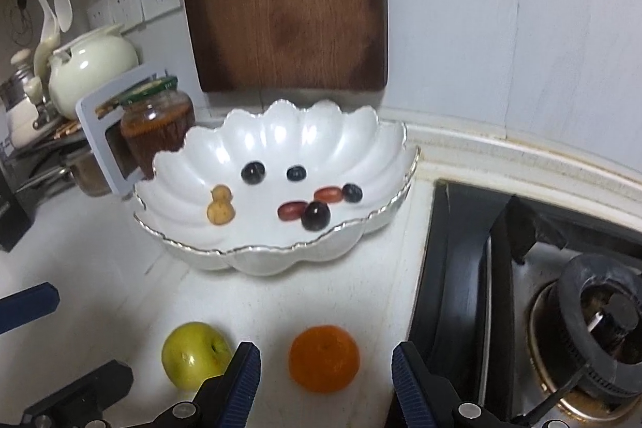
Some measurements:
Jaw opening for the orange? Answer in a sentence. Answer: Side to side, the width of the orange is about 45mm.
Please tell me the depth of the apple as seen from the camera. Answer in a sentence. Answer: The camera sees the apple at a depth of 180mm.
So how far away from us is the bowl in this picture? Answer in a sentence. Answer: Looking through the camera, the bowl is about 346mm away.
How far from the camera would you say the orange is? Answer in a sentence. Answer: The range from the camera to the orange is 183mm.
